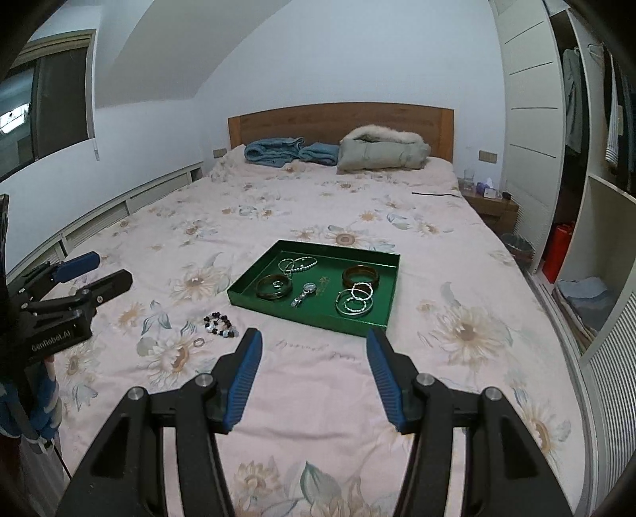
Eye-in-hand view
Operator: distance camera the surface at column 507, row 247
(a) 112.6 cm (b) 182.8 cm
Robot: a
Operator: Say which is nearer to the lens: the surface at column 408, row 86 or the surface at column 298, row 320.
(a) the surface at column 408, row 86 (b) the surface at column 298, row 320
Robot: b
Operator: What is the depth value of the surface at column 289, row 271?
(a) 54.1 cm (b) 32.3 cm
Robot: a
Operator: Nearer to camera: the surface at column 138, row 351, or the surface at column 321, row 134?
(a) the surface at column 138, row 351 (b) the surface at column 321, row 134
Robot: a
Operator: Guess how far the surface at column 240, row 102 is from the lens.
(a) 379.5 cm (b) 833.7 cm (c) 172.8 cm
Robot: c
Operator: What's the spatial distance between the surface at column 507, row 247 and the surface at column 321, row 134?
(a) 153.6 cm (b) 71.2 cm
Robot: a
